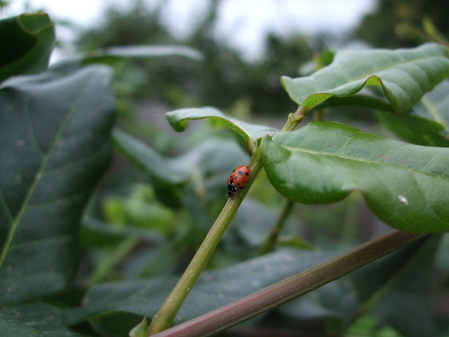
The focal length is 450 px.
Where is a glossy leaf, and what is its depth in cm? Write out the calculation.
Location: (200, 292)
Edges: (63, 315), (335, 254)
Size in the image = sqrt((335 - 63)**2 + (315 - 254)**2) = 279 px
Real size ~ 4.8 cm
Distance = focal length * real size / size in the image = 450 * 4.8 / 279 = 7.7 cm
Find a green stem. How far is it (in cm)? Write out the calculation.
Location: (276, 229)
Edges: (261, 254), (291, 200)
Size in the image = sqrt((291 - 261)**2 + (254 - 200)**2) = 62 px
Real size ~ 1.4 cm
Distance = focal length * real size / size in the image = 450 * 1.4 / 62 = 10.2 cm
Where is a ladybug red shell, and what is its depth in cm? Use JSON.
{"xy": [237, 179], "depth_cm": 6.7}
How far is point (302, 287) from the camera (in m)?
0.06
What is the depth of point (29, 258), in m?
0.08
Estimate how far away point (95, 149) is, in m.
0.09
